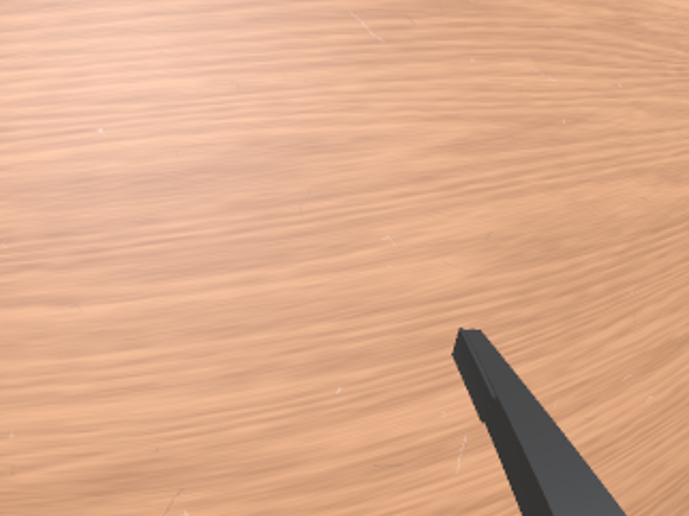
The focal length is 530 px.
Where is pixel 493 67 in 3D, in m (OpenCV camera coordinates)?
(0.057, -0.068, 0.184)

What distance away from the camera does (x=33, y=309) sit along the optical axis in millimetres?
124

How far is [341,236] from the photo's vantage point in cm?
15.4

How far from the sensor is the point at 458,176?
0.170 meters

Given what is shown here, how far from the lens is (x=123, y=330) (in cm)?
13.1

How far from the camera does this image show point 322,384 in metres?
0.144

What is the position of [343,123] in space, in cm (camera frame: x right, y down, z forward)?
(0.0, -4.1, 16.1)

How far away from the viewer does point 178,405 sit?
132 millimetres

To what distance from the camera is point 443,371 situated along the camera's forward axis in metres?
0.156

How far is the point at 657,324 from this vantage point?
18.6cm

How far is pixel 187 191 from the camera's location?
14.2cm
